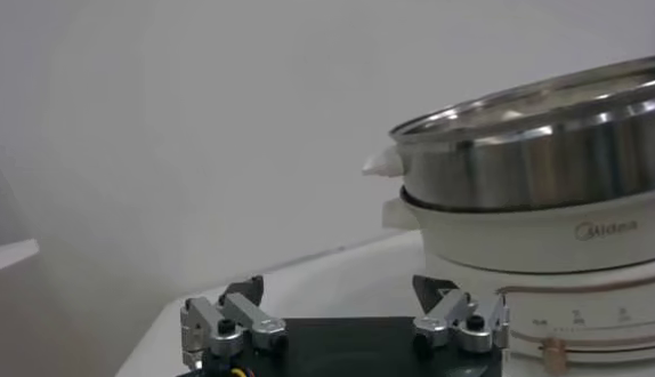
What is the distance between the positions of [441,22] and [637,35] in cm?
35.0

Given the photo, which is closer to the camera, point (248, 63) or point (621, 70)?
point (621, 70)

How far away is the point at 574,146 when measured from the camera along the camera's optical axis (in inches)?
10.23

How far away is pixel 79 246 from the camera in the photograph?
0.71m

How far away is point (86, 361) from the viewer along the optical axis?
29.87 inches

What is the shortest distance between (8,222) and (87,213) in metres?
0.15

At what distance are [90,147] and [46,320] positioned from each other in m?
0.37

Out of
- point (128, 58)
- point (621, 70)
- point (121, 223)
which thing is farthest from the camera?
point (121, 223)

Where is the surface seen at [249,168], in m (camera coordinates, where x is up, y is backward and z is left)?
(0.037, -0.693, 0.145)

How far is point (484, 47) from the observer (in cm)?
66.6

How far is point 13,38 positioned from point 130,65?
0.20 meters

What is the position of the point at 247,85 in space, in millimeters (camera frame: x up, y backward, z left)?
(183, -664, 143)

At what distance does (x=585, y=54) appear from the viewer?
0.68 meters

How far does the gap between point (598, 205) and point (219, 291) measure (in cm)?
61.2

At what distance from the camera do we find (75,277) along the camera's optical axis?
72.1 centimetres

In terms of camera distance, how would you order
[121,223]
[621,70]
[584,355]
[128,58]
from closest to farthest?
[584,355], [621,70], [128,58], [121,223]

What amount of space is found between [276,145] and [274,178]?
62 mm

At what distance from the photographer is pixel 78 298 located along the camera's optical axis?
2.396 ft

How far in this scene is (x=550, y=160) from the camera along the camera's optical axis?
0.878 feet

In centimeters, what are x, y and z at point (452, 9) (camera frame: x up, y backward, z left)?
(30.7, -65.2, -21.5)

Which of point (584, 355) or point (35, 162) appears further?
point (35, 162)

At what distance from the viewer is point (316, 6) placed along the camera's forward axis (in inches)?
25.26
